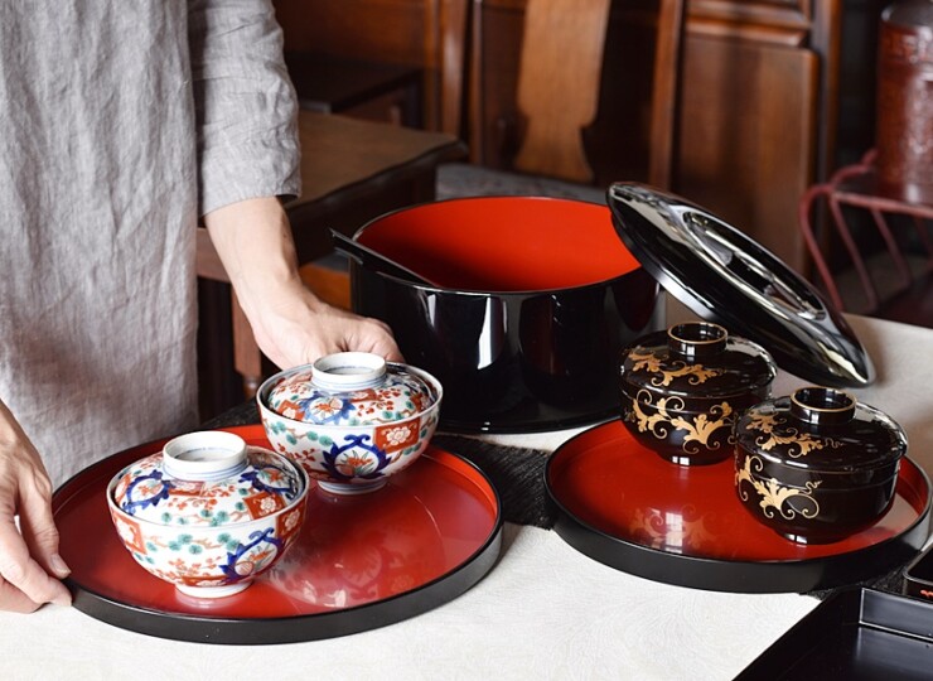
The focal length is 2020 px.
> Measure longest side of the black round tray at (276, 607). In feet, please.
0.9 ft.
> Measure longest side of the porcelain bowl lid at (208, 482). In feet, please.
0.4 ft.
> teleop here, will the imari porcelain bowl at (208, 512) fit between the pads at 0.74 ft open? Reply YES or NO.
YES.
> Determine whether the black lacquer bowl with gold design at (817, 464) is wider than 0.6 ft. Reply YES or NO.
NO.
> How far is the black round tray at (276, 607) located from the porcelain bowl lid at (208, 482)? In feet, please.
0.3 ft.
> How far off is the black lacquer bowl with gold design at (817, 464) from whoever took this picture? In feet, please.
4.2 ft.
